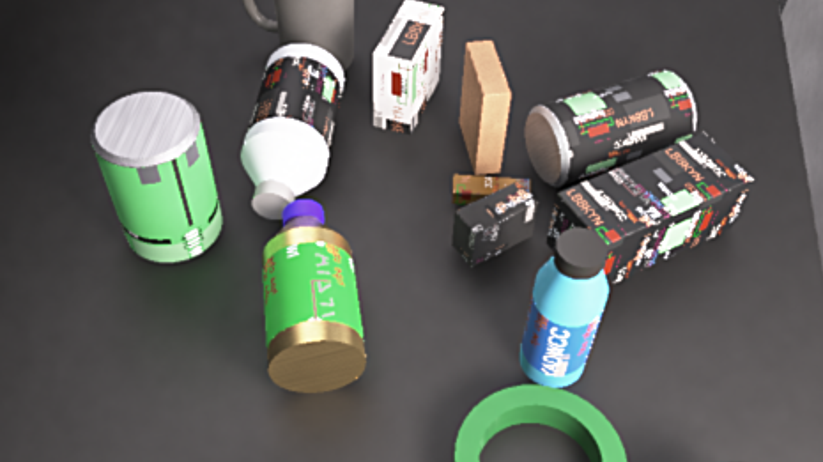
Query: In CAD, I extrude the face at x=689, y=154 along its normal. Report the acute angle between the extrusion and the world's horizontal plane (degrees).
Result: 90°.
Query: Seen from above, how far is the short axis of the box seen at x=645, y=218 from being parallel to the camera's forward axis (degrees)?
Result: 29°.
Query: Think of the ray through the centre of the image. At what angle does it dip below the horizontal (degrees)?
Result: 50°.
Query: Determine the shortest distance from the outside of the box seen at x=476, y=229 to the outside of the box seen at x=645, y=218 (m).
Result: 0.012 meters.
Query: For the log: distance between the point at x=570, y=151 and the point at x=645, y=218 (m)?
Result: 0.084 meters.
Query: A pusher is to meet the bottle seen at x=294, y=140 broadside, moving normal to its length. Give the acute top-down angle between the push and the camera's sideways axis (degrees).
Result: 4°.
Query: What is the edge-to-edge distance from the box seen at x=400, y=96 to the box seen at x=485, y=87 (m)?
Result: 0.034 meters.
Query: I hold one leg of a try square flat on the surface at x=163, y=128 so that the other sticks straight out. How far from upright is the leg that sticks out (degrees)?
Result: 0°.
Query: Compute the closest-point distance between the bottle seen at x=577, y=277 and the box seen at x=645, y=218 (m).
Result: 0.042 meters.
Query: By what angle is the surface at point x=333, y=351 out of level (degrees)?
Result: 90°.
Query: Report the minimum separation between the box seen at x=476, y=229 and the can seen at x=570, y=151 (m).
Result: 0.038 meters.
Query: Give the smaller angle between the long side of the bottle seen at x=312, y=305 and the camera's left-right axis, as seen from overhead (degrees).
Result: 81°.
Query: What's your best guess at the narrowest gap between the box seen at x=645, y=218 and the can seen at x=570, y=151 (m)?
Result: 0.018 meters.
